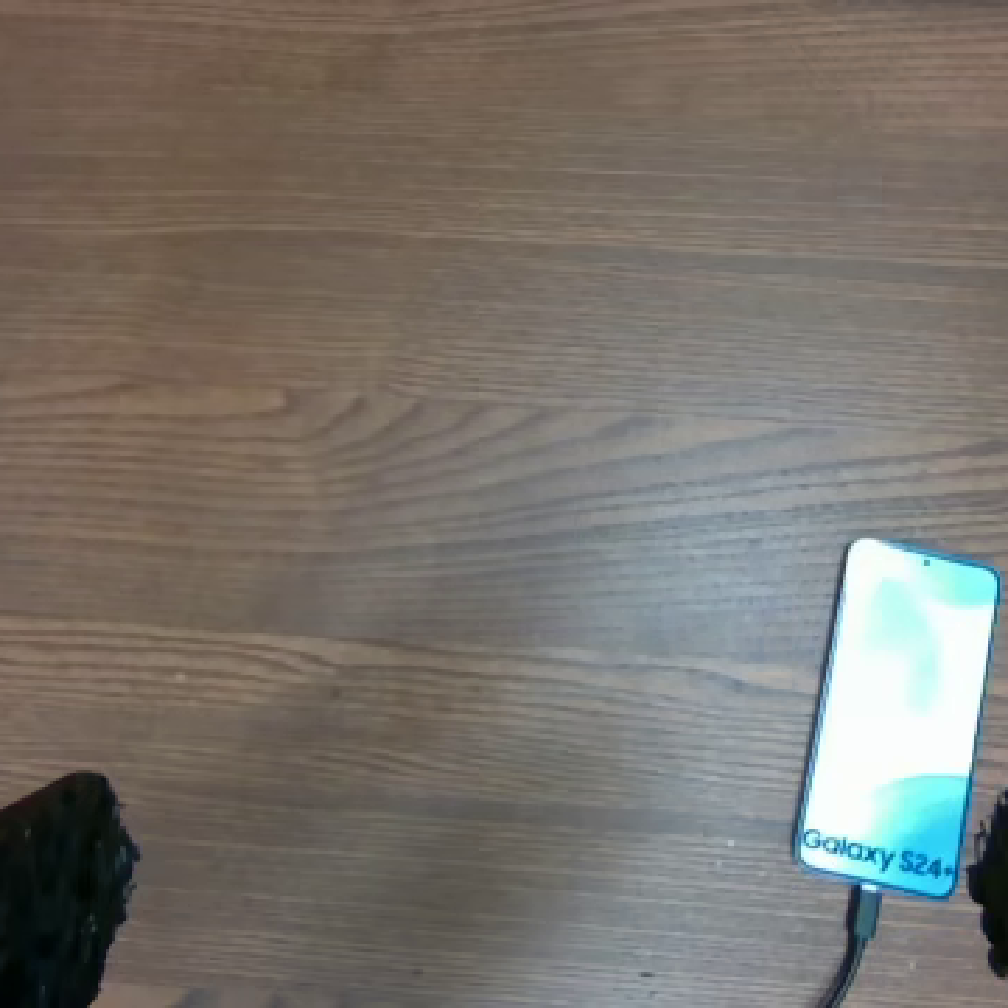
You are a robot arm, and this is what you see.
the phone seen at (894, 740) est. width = 75 millimeters
